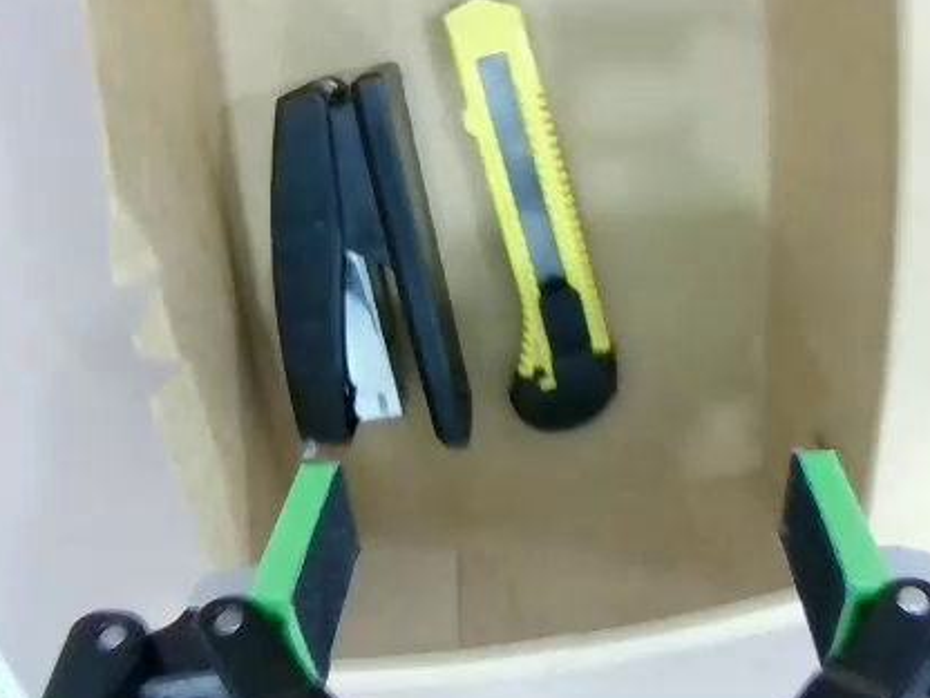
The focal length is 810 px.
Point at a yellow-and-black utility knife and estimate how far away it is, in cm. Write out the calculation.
Position in the image: (528, 218)
Edge pixels: (495, 1), (572, 428)
Apparent size = √((572 - 495)² + (428 - 1)²) = 434 px
Actual size ≈ 14.5 cm
Depth = focal length · actual size / apparent size = 810 · 14.5 / 434 = 27.1 cm
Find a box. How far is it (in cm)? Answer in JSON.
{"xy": [826, 139], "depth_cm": 22.1}
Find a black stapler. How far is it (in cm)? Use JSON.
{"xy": [363, 265], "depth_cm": 24.2}
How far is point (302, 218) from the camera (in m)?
0.23
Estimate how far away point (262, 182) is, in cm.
24.8
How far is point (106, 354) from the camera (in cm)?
26.0
